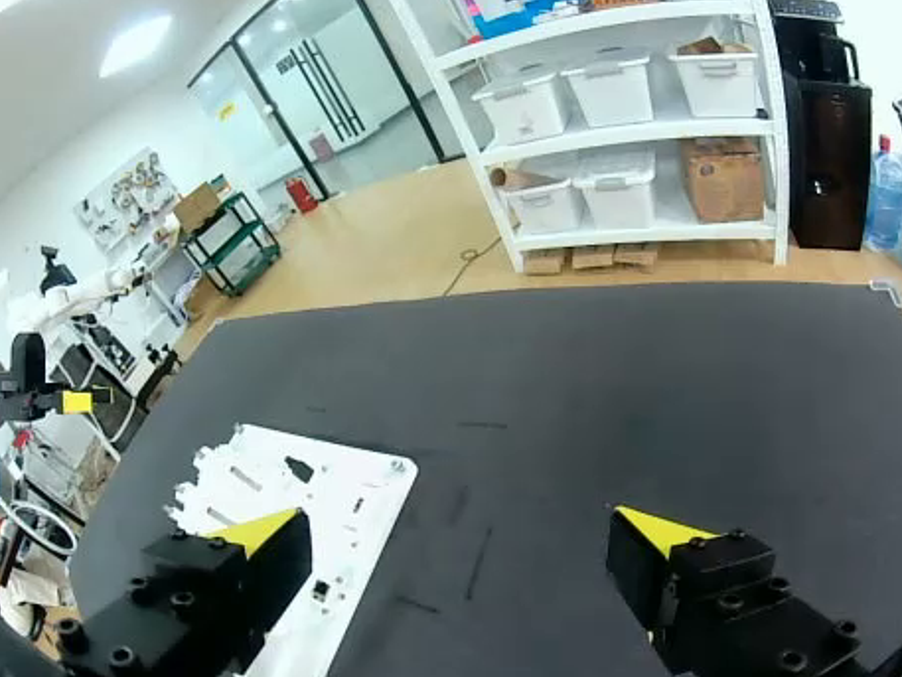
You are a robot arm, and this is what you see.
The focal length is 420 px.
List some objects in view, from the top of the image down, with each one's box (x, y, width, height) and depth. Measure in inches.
white plastic bin: [561, 47, 92, 79]; 39.6 in
white plastic bin: [667, 51, 93, 67]; 33.5 in
white plastic bin: [472, 63, 92, 81]; 44.7 in
brown cardboard box: [681, 136, 83, 87]; 42.8 in
white plastic bin: [572, 148, 83, 81]; 49.4 in
white plastic bin: [503, 178, 79, 57]; 57.2 in
red fire extinguisher box: [286, 178, 32, 35]; 126.0 in
brown cardboard box: [172, 184, 49, 49]; 97.6 in
brown cardboard box: [614, 243, 45, 25]; 54.9 in
brown cardboard box: [572, 245, 42, 25]; 60.3 in
brown cardboard box: [523, 249, 41, 27]; 64.1 in

